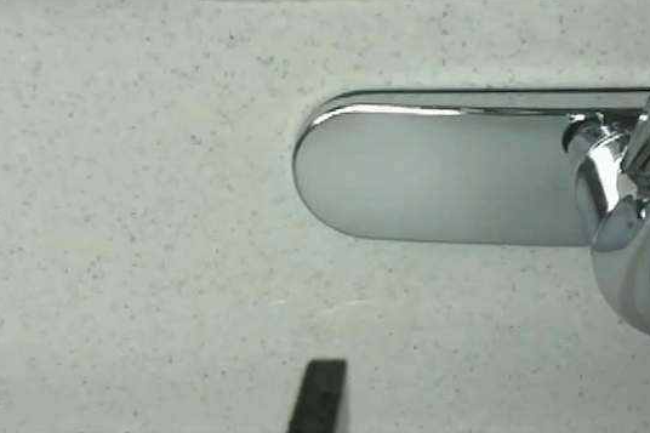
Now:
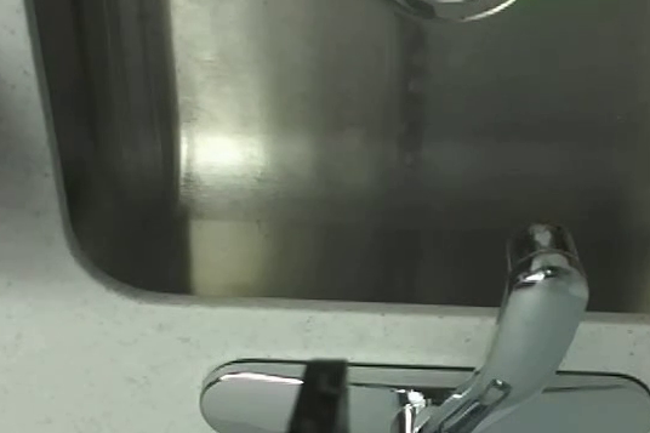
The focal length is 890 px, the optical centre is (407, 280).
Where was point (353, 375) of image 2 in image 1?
[515, 105]
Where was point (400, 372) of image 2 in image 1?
[587, 97]
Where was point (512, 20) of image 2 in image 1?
out of view
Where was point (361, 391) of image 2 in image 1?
[529, 126]
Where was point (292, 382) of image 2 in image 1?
[426, 116]
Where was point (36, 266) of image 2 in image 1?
out of view
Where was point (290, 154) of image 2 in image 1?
out of view
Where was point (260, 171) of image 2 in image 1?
out of view
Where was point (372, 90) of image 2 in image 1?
out of view
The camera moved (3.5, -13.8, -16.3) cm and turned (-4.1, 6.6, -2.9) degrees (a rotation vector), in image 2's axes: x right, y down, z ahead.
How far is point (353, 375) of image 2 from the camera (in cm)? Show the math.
Match in image 1: (515, 105)
Lens distortion: small
With the camera's turn undone = (515, 105) rotated by (4.1, -6.6, 2.9) degrees = (423, 43)
Disparity in y = 43 - 375 = -332 px
Pixels from centre = 43 - 280 = -237 px
Depth = (focal length * move down - pixels from centre * move ahead) / disparity = (890 * (-13.8) - (-237) * (-16.3)) / (-332) = (-12282 - 3863.1) / (-332) = -16145.1 / (-332) = 48.6 cm
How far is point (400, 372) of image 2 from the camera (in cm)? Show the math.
Match in image 1: (587, 97)
Lens distortion: small
With the camera's turn undone = (587, 97) rotated by (4.1, -6.6, 2.9) degrees = (495, 40)
Disparity in y = 40 - 372 = -332 px
Pixels from centre = 40 - 280 = -240 px
Depth = (focal length * move down - pixels from centre * move ahead) / disparity = (890 * (-13.8) - (-240) * (-16.3)) / (-332) = (-12282 - 3912) / (-332) = -16194 / (-332) = 48.8 cm
